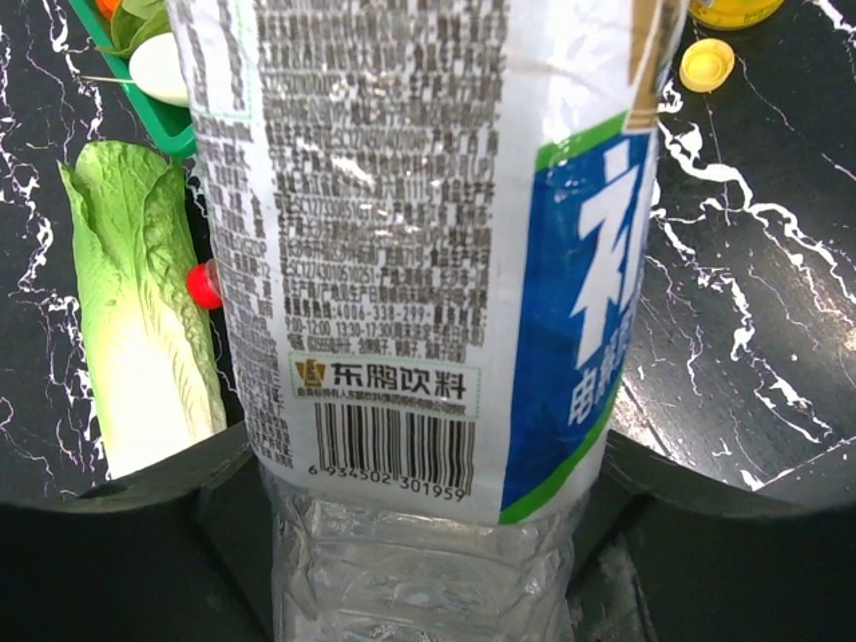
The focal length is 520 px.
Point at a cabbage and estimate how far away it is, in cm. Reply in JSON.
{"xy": [147, 335], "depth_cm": 32.9}
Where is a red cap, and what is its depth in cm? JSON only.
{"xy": [203, 290], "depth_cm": 35.4}
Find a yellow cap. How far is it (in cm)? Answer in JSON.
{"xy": [709, 60], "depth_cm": 33.1}
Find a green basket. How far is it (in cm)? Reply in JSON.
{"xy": [167, 126], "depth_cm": 36.3}
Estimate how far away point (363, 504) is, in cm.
8.0
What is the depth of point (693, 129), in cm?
33.7
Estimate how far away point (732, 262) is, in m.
0.321
